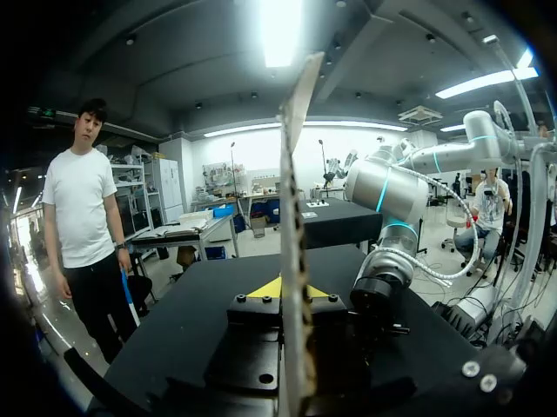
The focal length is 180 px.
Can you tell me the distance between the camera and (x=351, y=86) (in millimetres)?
3481

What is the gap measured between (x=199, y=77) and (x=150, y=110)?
4.169ft

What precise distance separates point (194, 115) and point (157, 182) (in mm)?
2109

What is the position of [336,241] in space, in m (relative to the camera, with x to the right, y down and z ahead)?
(0.336, 0.185, 1.202)

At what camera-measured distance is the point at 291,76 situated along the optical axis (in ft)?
9.97

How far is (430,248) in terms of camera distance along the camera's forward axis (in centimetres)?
192.9

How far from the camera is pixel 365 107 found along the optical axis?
13.352 feet

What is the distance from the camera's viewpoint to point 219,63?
87.91 inches

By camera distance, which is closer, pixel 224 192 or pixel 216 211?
pixel 216 211

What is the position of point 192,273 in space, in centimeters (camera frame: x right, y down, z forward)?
(-35.6, 22.2, 60.5)

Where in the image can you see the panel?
[296,217]

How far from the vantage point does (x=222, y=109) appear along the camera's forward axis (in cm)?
386.3

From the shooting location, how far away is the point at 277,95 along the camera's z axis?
153.47 inches

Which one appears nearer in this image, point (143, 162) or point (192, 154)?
point (143, 162)

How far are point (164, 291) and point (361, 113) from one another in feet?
18.25

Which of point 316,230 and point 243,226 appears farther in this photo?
point 243,226

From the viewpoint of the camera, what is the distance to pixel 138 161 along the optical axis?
2.42 meters

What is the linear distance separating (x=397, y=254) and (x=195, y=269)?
0.68 meters
